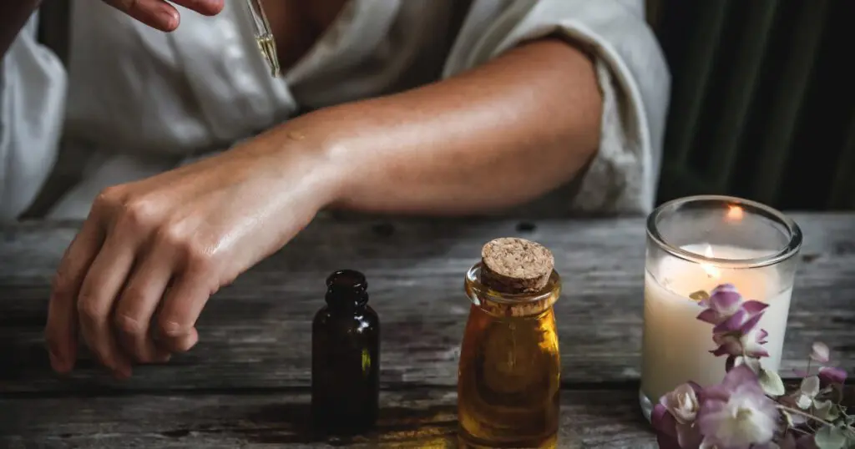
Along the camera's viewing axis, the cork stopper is 628 millimetres out.
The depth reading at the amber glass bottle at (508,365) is 647 millimetres.
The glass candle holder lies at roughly 644 millimetres from the camera.
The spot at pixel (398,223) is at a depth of 852 millimetres.
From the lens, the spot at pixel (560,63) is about 854 millimetres away.
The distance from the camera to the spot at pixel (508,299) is 628 millimetres.
